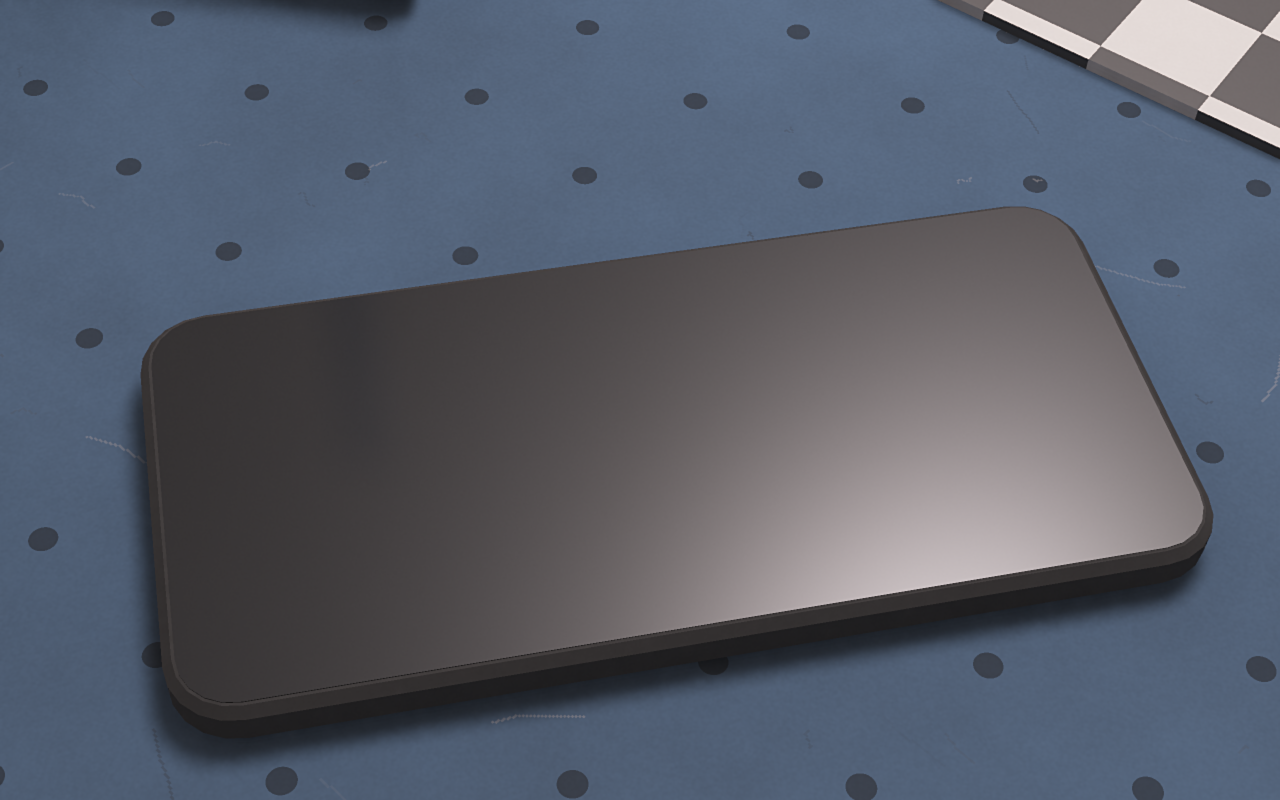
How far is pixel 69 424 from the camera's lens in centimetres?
32.0

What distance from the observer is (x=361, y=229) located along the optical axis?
0.350m

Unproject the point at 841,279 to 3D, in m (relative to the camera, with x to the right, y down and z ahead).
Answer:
(0.034, -0.020, 0.335)

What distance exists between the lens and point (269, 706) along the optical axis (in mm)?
280

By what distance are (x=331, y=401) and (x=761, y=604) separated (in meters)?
0.077

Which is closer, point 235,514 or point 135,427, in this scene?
point 235,514

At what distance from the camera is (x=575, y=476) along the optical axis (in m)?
0.307

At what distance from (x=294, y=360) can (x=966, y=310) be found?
11.1cm

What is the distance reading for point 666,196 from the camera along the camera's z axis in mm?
358

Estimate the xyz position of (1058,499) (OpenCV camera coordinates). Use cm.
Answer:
(6.5, 1.5, 30.7)

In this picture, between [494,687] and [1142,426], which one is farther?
[1142,426]

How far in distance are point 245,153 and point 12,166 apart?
42 mm

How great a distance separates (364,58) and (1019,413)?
14.6 centimetres

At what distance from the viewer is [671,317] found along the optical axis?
0.328 meters

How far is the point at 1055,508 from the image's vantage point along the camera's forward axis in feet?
1.002

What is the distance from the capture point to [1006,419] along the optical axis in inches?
12.46

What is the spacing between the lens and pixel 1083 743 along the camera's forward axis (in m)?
0.289

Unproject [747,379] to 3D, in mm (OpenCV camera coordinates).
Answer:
(17, -3, 320)

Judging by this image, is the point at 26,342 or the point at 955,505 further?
the point at 26,342

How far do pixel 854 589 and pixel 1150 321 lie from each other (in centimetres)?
8.5
